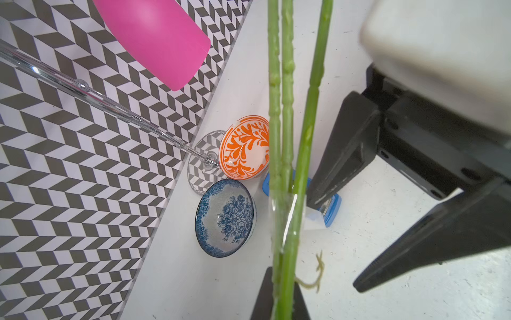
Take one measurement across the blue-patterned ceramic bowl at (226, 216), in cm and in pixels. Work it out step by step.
True size ≈ 11.0 cm
Edges: (202, 196), (246, 240)
Size in pixels = √((246 - 202)² + (240 - 196)²) = 62 px
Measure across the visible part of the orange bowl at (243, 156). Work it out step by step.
True size ≈ 10.9 cm
Edges: (243, 117), (244, 179)
Size in pixels = √((244 - 243)² + (179 - 117)²) = 62 px
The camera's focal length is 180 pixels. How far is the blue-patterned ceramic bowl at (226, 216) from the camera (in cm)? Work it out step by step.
Distance from the camera = focal length · true size / size in pixels = 180 · 11.0 / 62 = 31.9 cm
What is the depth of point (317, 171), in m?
0.112
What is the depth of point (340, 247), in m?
0.263
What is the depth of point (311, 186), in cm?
11.4
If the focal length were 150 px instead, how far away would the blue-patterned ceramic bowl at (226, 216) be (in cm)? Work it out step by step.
Distance from the camera = focal length · true size / size in pixels = 150 · 11.0 / 62 = 26.6 cm
